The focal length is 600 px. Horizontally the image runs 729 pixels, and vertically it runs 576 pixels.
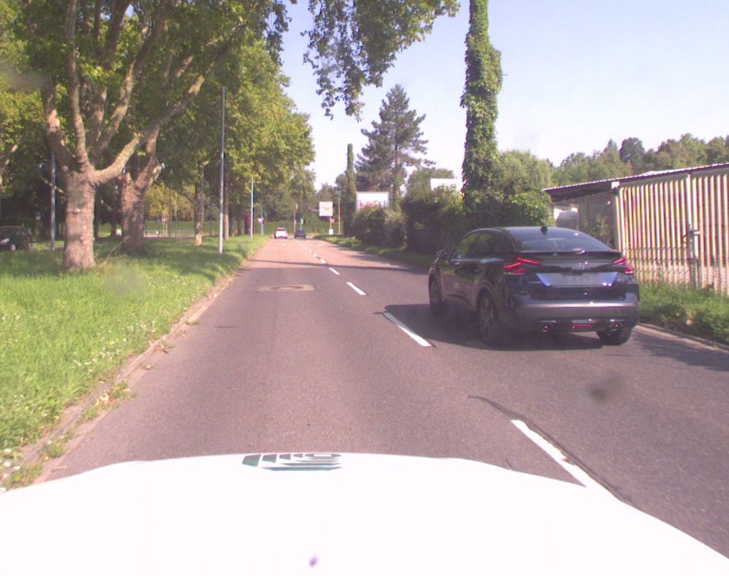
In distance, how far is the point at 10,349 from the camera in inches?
200

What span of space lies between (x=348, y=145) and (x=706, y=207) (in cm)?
6330

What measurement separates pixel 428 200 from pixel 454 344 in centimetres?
1867

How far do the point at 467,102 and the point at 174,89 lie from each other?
9.56 meters

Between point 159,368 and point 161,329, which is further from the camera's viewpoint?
point 161,329

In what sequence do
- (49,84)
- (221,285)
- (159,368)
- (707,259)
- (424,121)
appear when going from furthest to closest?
(424,121) → (221,285) → (49,84) → (707,259) → (159,368)

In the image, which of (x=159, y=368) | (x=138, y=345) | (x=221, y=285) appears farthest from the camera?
(x=221, y=285)

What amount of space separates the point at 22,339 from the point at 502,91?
16845 millimetres

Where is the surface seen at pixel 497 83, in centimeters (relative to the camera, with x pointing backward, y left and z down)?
(-1936, -412, -644)

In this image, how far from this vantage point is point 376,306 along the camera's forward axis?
12004mm

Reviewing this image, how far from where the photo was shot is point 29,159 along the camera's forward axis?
5354 centimetres

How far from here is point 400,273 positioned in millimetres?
20264

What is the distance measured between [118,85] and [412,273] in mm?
11557

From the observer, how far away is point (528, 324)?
7.13 m

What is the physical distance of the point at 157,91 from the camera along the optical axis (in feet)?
44.8

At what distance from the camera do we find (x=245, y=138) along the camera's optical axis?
32376 millimetres

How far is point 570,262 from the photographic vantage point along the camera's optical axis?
7.21 meters

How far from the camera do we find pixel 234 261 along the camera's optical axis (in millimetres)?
22295

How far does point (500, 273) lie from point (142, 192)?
1700cm

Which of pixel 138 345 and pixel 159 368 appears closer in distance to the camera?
pixel 159 368

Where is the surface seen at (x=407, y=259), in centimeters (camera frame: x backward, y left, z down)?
(-2681, -172, -126)

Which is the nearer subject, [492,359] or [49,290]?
[492,359]

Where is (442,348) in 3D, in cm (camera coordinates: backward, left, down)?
(-778, -91, 71)
